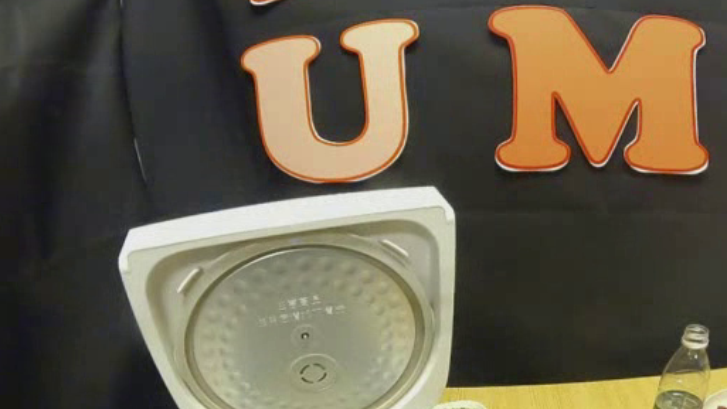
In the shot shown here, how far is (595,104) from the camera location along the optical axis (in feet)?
2.100

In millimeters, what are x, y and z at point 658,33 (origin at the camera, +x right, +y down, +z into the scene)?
(455, -346, 579)

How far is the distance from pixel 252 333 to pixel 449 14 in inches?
25.56

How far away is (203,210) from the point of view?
0.997 m

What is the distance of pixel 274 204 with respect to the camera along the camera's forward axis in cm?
32.8

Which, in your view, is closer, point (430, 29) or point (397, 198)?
point (397, 198)

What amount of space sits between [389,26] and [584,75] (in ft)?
1.124

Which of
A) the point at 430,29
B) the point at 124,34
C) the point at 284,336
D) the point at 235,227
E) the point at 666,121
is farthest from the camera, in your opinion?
the point at 124,34

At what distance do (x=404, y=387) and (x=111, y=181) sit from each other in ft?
2.677

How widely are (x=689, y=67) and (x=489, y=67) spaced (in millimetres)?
336

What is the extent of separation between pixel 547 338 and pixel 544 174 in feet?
1.106

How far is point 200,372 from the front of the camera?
1.126ft

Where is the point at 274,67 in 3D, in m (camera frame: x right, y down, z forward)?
(-0.182, -0.314, 0.859)

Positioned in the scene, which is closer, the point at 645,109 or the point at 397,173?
the point at 645,109

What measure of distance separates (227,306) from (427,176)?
511 mm

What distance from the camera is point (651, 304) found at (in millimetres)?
649

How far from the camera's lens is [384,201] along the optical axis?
1.067 ft

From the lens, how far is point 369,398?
395mm

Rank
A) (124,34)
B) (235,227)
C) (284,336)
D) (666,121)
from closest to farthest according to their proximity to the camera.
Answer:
1. (235,227)
2. (284,336)
3. (666,121)
4. (124,34)

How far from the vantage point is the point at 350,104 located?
0.808 m

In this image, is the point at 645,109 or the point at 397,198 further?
the point at 645,109

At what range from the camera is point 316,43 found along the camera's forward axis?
0.812 metres

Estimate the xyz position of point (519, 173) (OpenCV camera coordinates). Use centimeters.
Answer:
(25.2, -6.4, 71.1)
